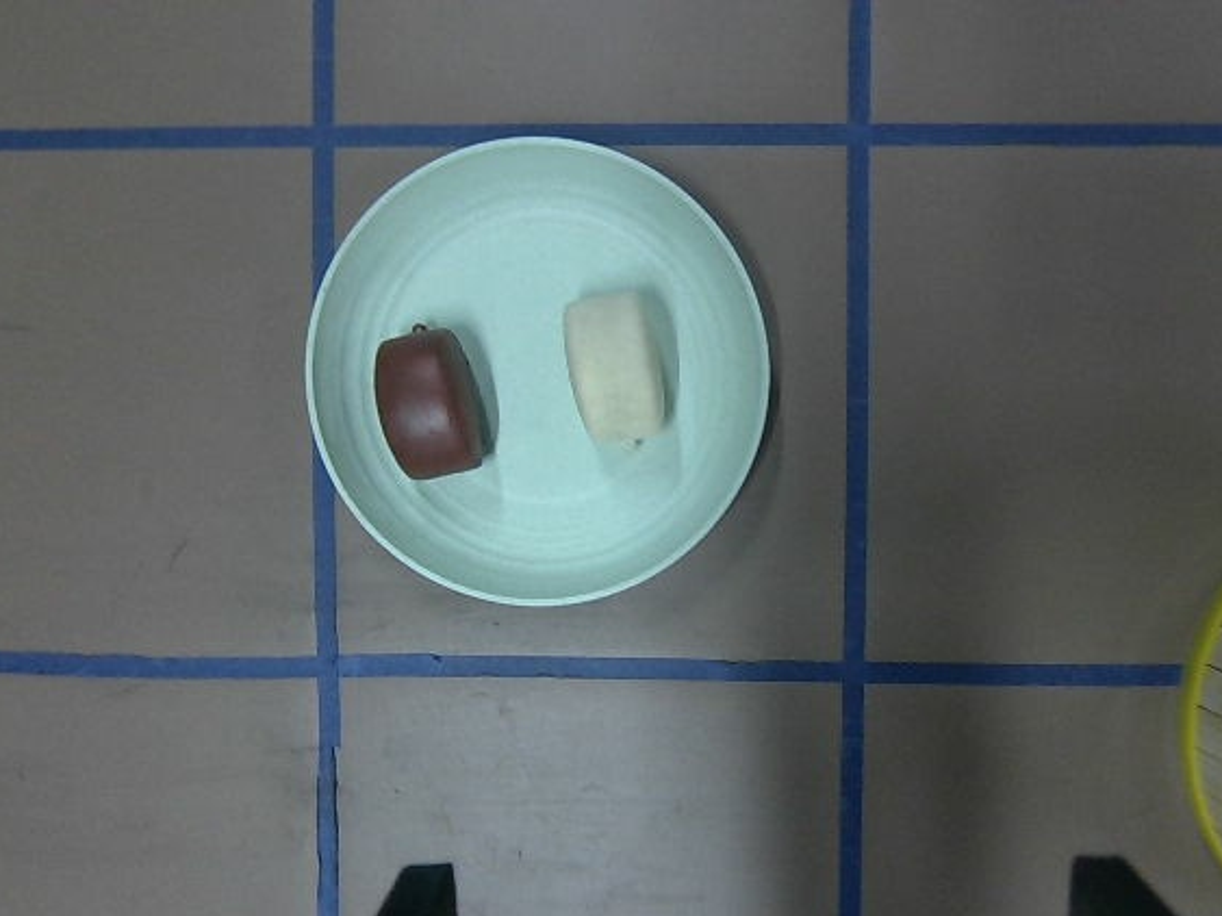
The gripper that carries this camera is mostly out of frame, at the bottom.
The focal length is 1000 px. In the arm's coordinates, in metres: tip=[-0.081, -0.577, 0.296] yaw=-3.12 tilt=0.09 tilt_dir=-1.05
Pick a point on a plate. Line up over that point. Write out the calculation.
Plate: at (506, 229)
Going straight down, the gripper lands at: (733, 630)
Offset right in the image: about -0.100 m
Offset up in the image: about 0.181 m
Image right, in the arm's axes = (cos(yaw), sin(yaw)) = (cos(-3.12), sin(-3.12)) = (-1.000, -0.022)
Image up, in the arm's axes = (-sin(yaw), cos(yaw)) = (0.022, -1.000)
Move = offset right * image right + offset up * image up = -0.100 * (-1.000, -0.022) + 0.181 * (0.022, -1.000) = (0.104, -0.179) m
Goal = tip + move = (-0.081, -0.577) + (0.104, -0.179) = (0.023, -0.756) m
Length of the move = sqrt(0.104^2 + (-0.179)^2) = 0.207 m
Lined up before moving (within 0.02 m)? 0.207 >= 0.02, so no
